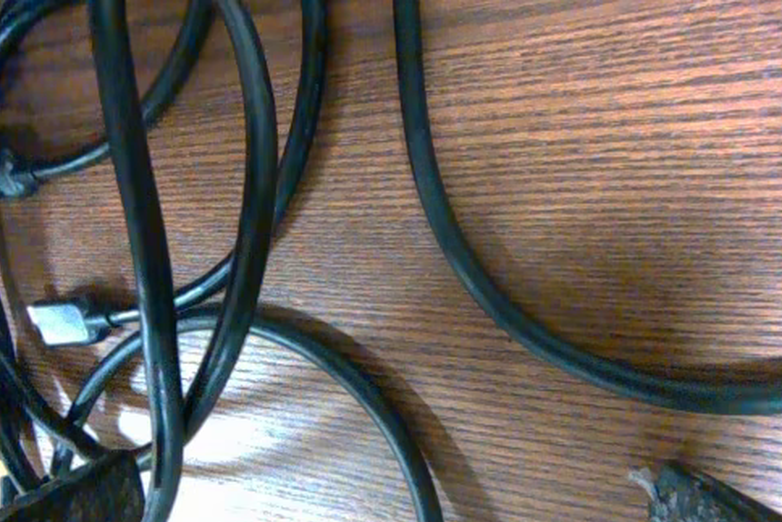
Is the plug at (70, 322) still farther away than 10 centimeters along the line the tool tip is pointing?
Nope.
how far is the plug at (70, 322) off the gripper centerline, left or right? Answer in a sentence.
To line the gripper up with the plug at (70, 322), it needs to move 10.1 centimeters left.
